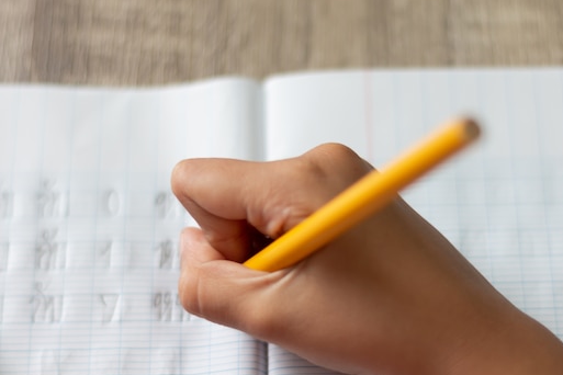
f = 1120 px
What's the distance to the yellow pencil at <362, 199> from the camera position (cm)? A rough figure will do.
About 40 centimeters
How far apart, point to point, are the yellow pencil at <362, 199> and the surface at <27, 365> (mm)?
About 217 millimeters
